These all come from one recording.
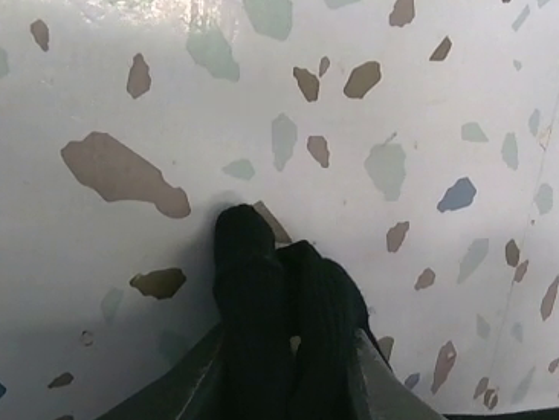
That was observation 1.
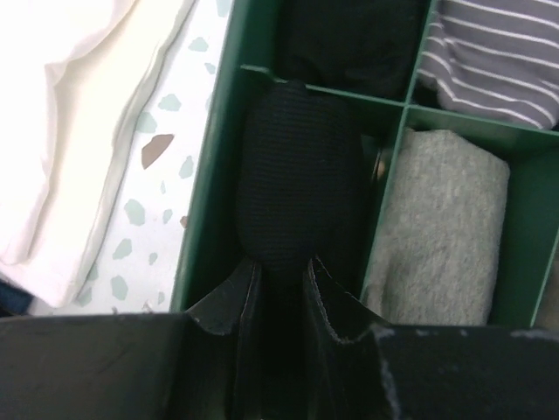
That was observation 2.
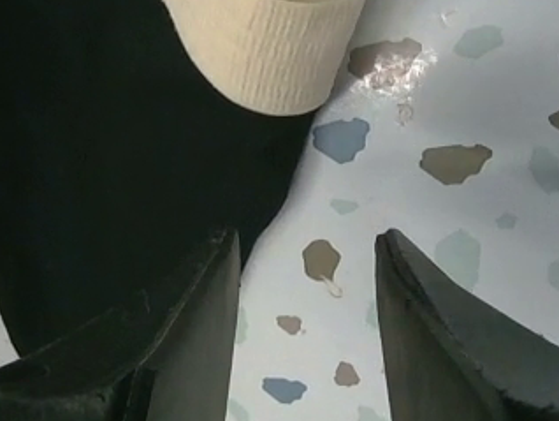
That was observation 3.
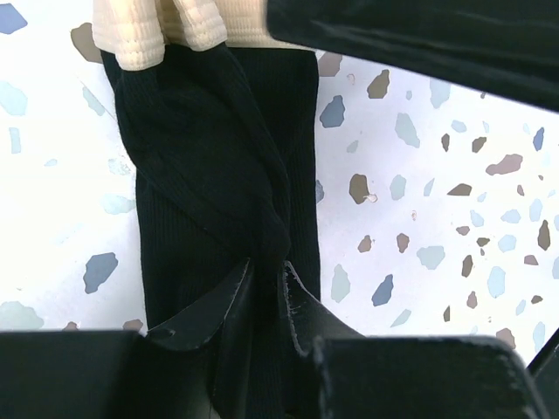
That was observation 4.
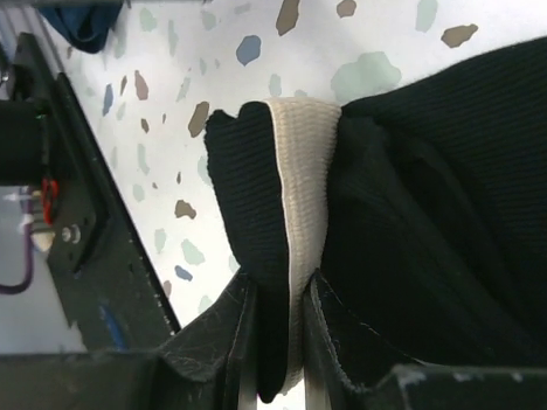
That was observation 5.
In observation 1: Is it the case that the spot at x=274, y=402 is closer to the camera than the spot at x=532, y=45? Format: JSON {"answer": true}
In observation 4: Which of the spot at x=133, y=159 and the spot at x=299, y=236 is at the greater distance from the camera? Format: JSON {"answer": "spot at x=299, y=236"}
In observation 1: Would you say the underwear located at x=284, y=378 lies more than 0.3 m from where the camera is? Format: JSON {"answer": false}
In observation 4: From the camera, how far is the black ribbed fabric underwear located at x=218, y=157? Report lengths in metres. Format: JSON {"answer_m": 0.138}
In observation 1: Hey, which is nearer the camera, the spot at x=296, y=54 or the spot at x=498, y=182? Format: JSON {"answer": "spot at x=296, y=54"}
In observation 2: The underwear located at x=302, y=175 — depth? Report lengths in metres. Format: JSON {"answer_m": 0.118}
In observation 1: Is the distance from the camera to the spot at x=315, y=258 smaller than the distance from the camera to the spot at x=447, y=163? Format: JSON {"answer": true}
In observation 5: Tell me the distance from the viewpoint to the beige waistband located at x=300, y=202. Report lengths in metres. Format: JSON {"answer_m": 0.124}
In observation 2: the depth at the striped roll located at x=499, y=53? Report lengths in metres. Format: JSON {"answer_m": 0.124}
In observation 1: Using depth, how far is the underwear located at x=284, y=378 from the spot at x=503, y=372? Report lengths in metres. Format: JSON {"answer_m": 0.160}
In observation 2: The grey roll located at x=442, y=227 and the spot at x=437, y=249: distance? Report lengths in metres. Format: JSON {"answer_m": 0.009}
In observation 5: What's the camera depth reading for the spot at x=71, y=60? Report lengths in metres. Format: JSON {"answer_m": 0.337}
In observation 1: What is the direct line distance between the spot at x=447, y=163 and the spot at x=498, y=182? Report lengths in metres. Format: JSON {"answer_m": 0.031}
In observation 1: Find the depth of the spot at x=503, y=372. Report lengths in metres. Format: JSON {"answer_m": 0.247}
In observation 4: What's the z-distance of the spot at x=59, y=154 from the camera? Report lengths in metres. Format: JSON {"answer_m": 0.141}
